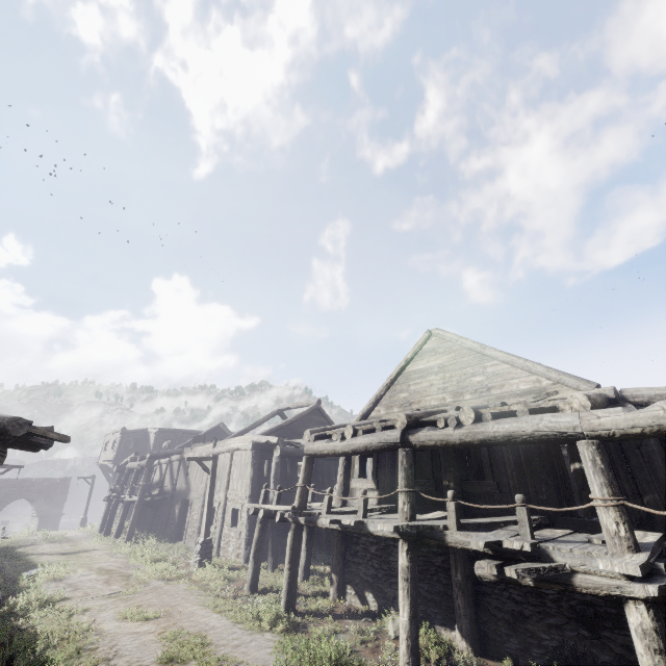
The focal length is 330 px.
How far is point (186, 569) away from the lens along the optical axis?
14914mm

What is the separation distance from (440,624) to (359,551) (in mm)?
3289

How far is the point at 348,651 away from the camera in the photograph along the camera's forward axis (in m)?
7.46

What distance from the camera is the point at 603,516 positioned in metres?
5.66

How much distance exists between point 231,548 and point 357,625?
31.5 ft

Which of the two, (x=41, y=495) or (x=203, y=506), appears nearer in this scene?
(x=203, y=506)

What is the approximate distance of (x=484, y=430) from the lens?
7.66 meters

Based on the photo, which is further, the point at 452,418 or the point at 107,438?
the point at 107,438

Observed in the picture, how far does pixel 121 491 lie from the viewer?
25.0 m

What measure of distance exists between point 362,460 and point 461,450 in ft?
13.7

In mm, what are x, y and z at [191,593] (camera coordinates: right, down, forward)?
(-4926, 9106, 11633)

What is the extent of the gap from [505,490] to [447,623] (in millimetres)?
3758

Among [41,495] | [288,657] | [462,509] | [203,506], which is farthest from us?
[41,495]

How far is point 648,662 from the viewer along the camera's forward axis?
4.75 metres

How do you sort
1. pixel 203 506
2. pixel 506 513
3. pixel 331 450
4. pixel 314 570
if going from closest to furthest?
pixel 506 513 → pixel 331 450 → pixel 314 570 → pixel 203 506

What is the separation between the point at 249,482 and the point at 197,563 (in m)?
3.94

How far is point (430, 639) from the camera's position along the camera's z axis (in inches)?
343

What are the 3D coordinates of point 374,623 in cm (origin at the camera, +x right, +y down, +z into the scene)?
(116, 822, 941)

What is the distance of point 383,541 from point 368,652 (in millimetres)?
3026

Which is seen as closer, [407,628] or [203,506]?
[407,628]

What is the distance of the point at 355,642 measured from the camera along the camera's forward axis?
8.60m

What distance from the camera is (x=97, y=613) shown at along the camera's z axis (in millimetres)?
9984

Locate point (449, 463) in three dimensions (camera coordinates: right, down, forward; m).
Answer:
(3.44, 3.87, 9.86)
